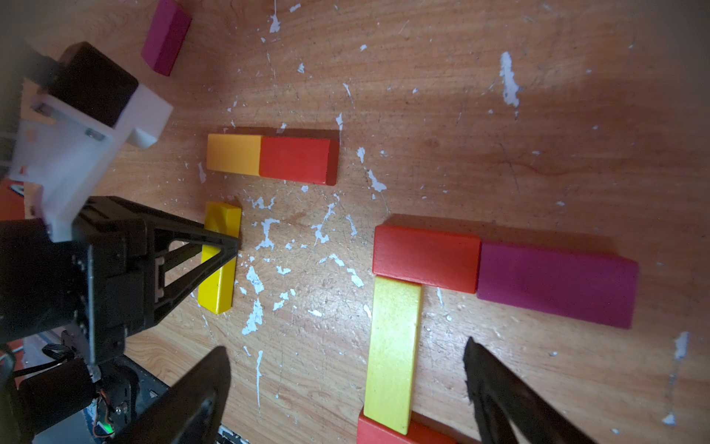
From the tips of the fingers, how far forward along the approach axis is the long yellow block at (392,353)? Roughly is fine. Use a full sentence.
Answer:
In the gripper's forward direction, the gap from the tips to the long yellow block at (392,353) measures 4 cm.
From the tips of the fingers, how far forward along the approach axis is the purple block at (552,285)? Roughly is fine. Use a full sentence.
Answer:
In the gripper's forward direction, the gap from the tips to the purple block at (552,285) measures 3 cm.
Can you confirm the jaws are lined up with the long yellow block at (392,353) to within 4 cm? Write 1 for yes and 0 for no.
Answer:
0
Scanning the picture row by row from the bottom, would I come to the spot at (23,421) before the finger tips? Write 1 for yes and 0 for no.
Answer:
1.
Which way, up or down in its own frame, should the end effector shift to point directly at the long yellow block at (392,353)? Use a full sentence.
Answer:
To aim directly at the long yellow block at (392,353), the end effector must shift, in its own frame, down.
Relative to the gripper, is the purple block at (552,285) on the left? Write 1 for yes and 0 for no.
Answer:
0
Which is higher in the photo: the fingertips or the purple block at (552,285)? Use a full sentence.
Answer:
In the photo, the purple block at (552,285) appears higher than the fingertips.
